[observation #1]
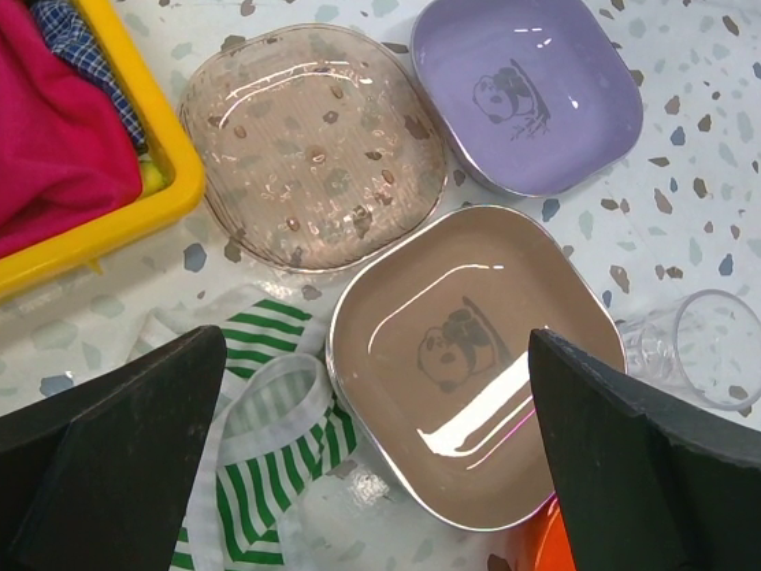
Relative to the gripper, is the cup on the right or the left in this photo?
Right
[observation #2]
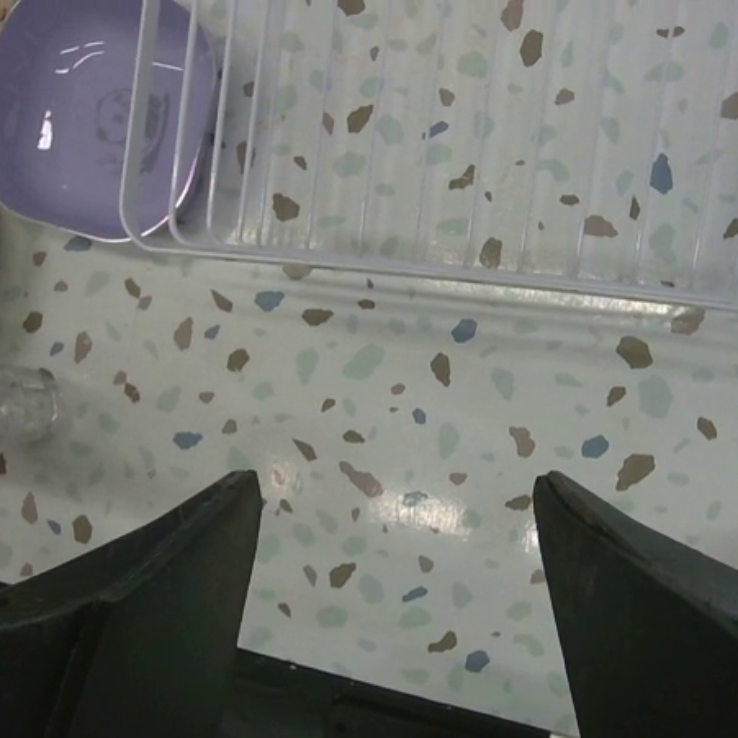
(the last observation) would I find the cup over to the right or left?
Left
